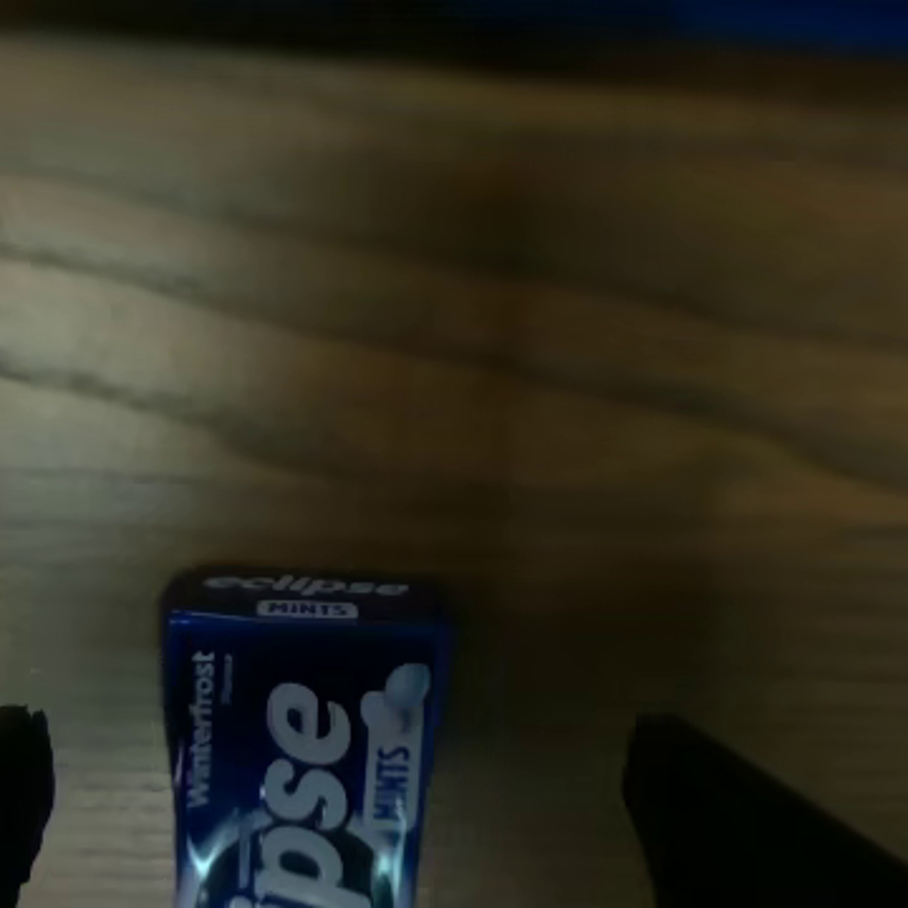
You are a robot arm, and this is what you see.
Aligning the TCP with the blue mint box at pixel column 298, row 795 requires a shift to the left.
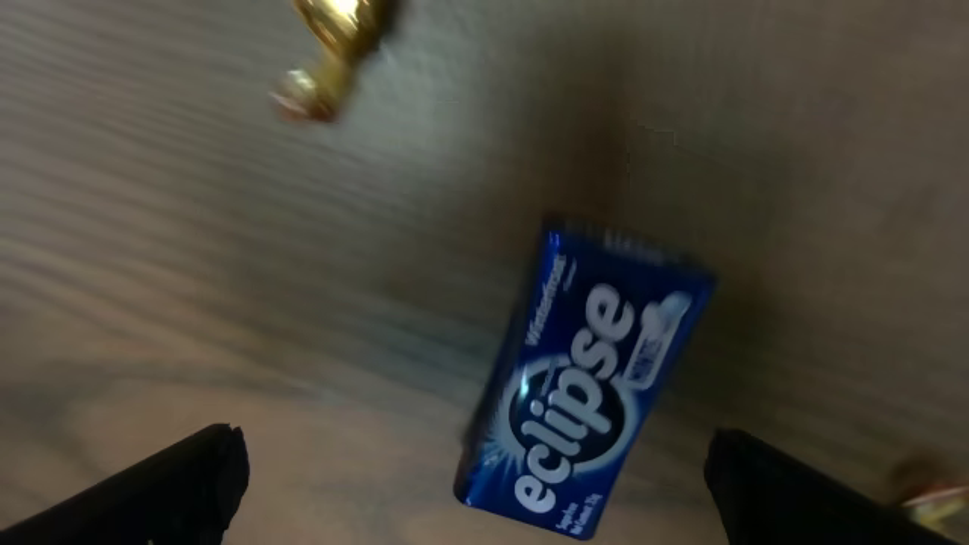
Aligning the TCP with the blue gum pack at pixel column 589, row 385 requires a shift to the right.
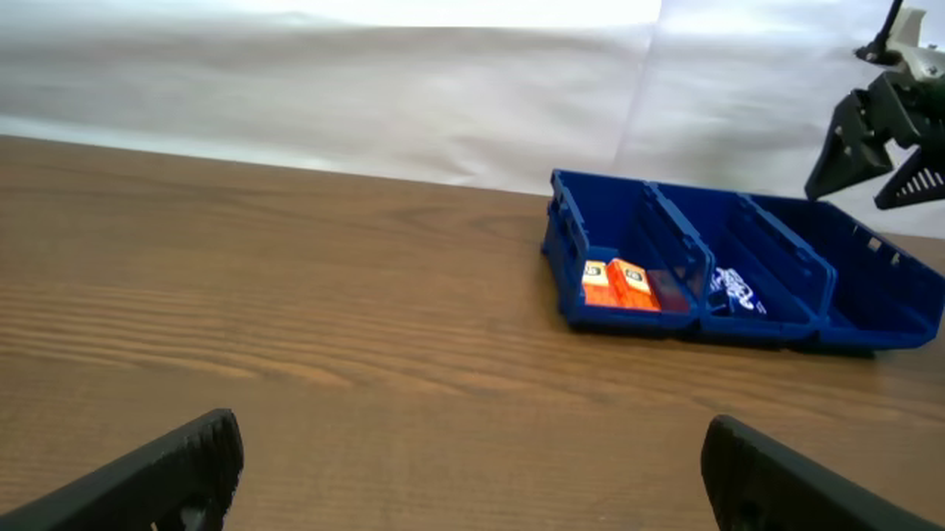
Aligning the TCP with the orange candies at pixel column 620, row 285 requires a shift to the right.
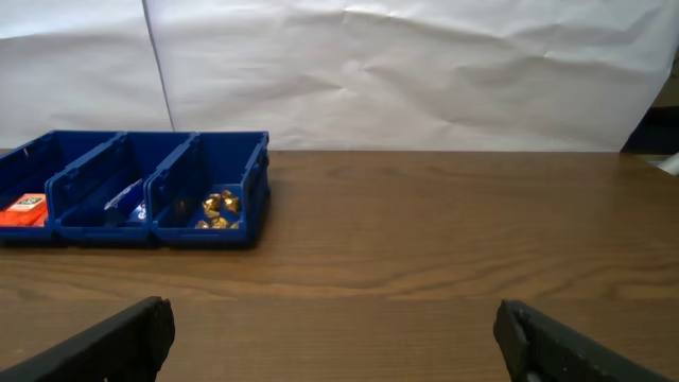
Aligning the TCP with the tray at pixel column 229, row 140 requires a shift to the left.
